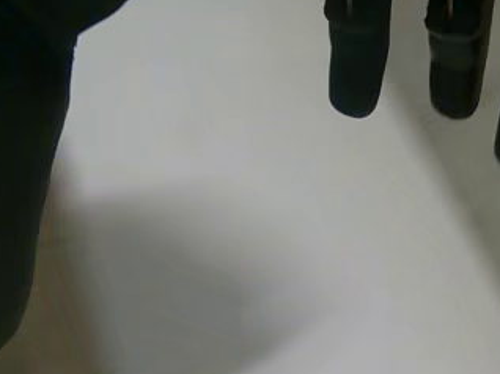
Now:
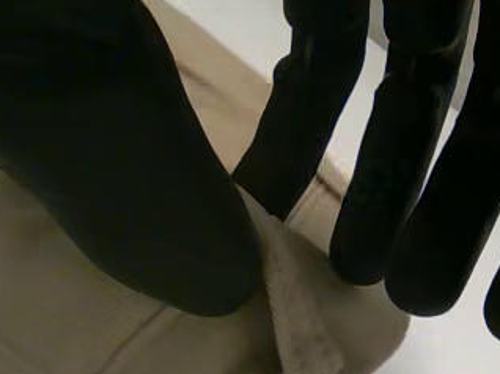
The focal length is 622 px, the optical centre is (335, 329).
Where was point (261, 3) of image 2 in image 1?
[274, 28]
